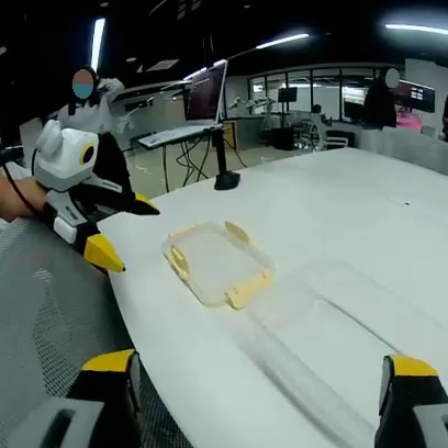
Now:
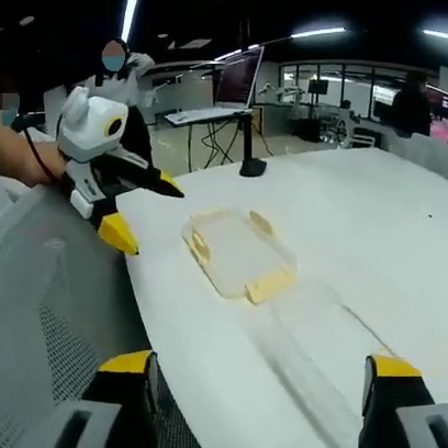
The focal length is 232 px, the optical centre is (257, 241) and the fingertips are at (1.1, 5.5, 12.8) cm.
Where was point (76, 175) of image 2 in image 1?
[57, 203]
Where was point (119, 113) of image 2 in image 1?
[90, 142]
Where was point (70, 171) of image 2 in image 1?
[51, 201]
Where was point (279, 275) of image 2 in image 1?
[257, 279]
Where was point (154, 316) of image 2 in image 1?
[140, 328]
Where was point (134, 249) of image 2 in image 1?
[120, 266]
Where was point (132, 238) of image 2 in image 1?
[116, 256]
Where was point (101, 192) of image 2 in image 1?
[82, 217]
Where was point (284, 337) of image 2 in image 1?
[269, 338]
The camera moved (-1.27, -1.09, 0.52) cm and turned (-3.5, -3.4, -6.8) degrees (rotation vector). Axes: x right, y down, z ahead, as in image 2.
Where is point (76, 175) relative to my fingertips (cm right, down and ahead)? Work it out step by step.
Match in image 1: (57, 203)
Lens distortion: too large to triangulate
Estimated depth ≈ 18.5 cm
Right of the camera ≈ -19.5 cm
Down from the camera ≈ -7.2 cm
From the fingertips = (right, down, depth) − fingertips = (-19.5, -7.2, 18.5) − (1.1, 5.5, 12.8) = (-20.6, -12.7, 5.7) cm
If I closed now, would that point be between the fingertips? no
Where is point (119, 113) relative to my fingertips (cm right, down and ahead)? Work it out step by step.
Match in image 1: (90, 142)
Lens distortion: too large to triangulate
Estimated depth ≈ 19.5 cm
Right of the camera ≈ -15.5 cm
Down from the camera ≈ -14.4 cm
From the fingertips = (right, down, depth) − fingertips = (-15.5, -14.4, 19.5) − (1.1, 5.5, 12.8) = (-16.6, -19.9, 6.7) cm
If I closed now, would that point be between the fingertips? no
